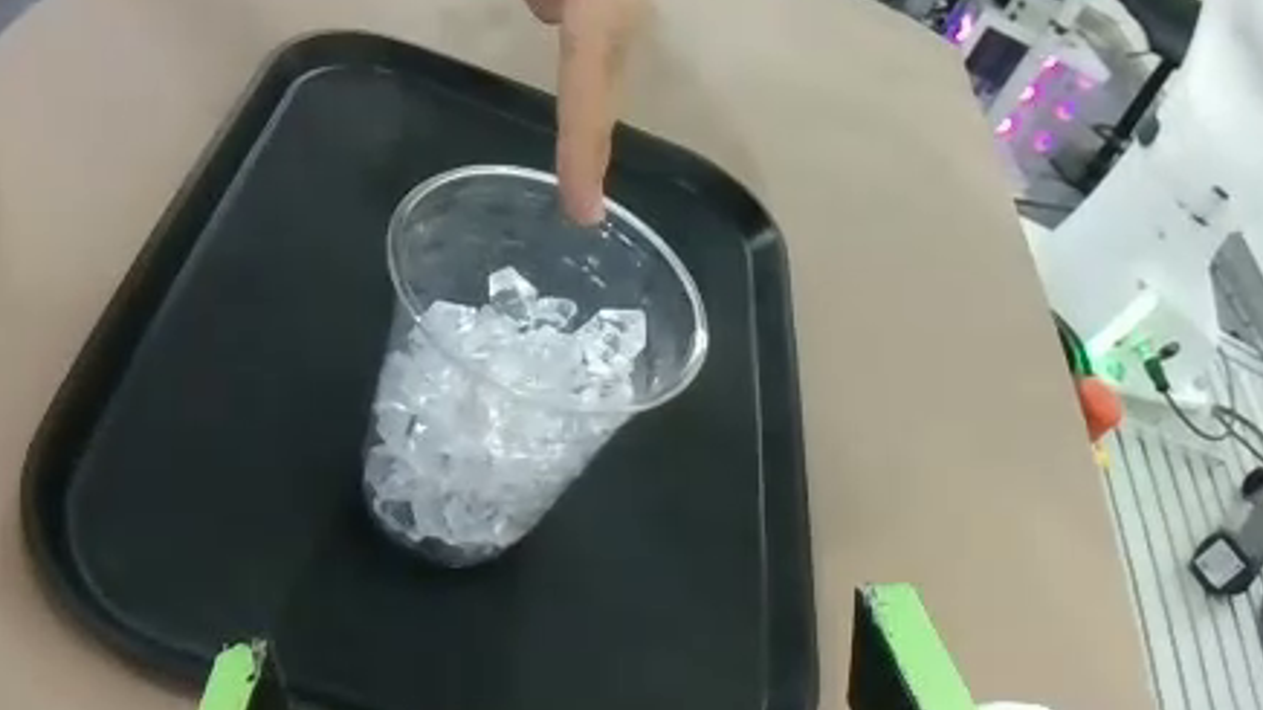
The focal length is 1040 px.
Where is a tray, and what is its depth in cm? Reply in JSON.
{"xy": [627, 659], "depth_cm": 33.8}
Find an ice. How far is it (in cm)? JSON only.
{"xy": [499, 398], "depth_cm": 27.1}
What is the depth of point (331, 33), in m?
0.475
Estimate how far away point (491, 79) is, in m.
0.501
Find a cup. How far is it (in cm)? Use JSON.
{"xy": [543, 326], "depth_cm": 29.8}
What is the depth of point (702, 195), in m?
0.525
